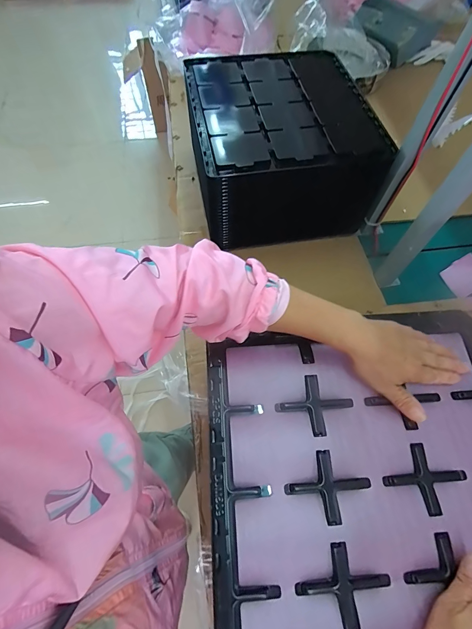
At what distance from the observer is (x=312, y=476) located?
0.32 meters

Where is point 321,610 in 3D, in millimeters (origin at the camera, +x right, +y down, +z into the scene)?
(77, 268, 281)

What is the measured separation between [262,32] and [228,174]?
899mm

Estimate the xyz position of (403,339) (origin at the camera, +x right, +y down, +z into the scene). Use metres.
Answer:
(0.190, 0.029, 0.352)

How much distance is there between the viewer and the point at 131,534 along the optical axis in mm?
315

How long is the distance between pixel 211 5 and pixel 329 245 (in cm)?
111.2

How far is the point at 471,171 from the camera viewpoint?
432mm

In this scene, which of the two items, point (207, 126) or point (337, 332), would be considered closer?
point (337, 332)

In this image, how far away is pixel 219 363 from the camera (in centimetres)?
36.5

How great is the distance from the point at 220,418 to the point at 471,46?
0.57 meters

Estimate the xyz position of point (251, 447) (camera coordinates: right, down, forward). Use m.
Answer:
(0.016, 0.142, 0.332)

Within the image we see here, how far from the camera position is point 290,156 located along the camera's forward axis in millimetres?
542

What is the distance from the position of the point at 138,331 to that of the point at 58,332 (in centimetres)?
5.5

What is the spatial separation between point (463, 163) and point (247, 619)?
587mm

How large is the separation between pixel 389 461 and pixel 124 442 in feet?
0.90

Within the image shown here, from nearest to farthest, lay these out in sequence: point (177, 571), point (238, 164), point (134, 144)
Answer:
point (177, 571), point (238, 164), point (134, 144)

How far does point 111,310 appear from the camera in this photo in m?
0.22

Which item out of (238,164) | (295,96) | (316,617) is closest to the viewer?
(316,617)

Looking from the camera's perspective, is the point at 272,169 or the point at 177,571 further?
the point at 272,169

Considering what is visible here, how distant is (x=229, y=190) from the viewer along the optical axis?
546mm

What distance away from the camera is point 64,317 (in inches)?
7.79

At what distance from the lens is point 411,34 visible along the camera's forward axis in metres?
1.00

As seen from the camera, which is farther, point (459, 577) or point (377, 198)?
point (377, 198)
